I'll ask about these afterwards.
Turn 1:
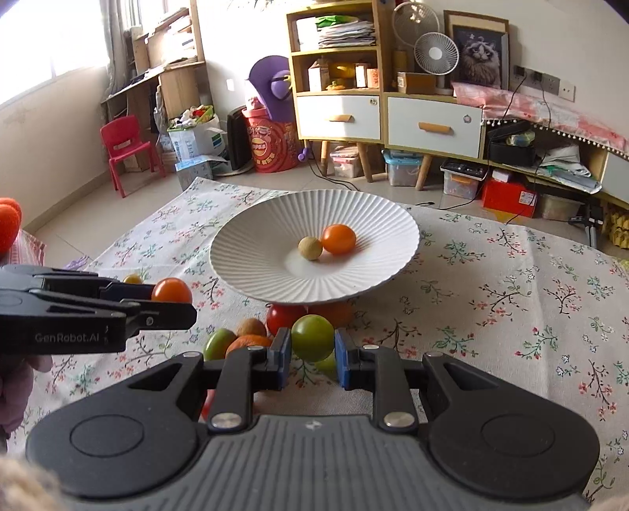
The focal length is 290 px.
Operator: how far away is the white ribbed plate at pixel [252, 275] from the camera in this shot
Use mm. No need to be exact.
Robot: 270 mm
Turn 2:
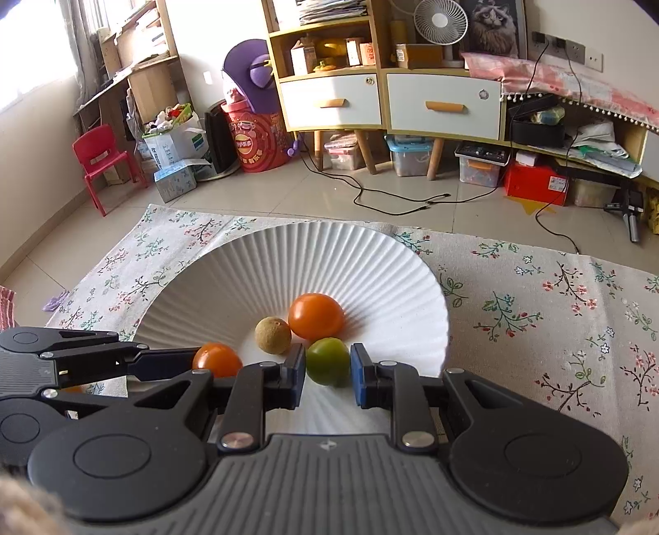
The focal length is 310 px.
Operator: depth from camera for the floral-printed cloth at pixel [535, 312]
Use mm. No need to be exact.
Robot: 193 mm
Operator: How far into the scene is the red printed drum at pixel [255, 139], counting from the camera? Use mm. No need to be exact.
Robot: 1176 mm
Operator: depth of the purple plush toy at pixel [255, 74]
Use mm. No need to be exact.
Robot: 961 mm
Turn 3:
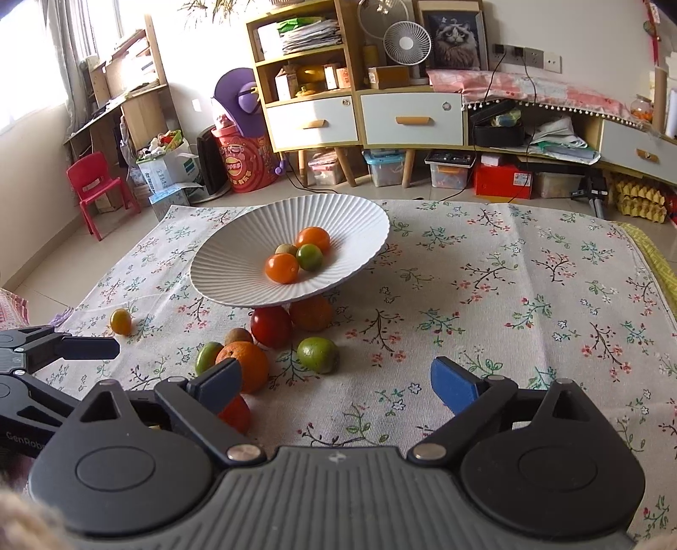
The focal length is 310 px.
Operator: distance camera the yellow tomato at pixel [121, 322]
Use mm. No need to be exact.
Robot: 303 mm
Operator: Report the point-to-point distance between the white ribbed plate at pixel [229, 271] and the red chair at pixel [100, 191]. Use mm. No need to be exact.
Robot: 1810 mm
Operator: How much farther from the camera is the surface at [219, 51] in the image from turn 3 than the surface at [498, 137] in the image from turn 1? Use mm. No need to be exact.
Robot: 373 mm
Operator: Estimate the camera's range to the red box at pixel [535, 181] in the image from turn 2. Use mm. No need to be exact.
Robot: 793 mm
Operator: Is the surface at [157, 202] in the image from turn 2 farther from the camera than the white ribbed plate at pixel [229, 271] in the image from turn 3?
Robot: Yep
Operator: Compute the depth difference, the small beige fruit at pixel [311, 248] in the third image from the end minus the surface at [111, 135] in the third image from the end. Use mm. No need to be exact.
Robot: -1188 mm
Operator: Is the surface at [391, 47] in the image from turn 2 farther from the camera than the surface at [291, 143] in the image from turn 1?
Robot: Nope
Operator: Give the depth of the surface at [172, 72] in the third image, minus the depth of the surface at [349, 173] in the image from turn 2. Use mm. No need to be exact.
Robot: 173 mm
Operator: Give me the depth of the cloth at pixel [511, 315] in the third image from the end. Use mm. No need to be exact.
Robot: 221 mm
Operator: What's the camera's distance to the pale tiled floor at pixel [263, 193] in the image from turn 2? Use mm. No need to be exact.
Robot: 1129 mm
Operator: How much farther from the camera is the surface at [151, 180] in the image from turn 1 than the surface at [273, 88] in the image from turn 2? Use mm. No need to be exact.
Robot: 677 mm
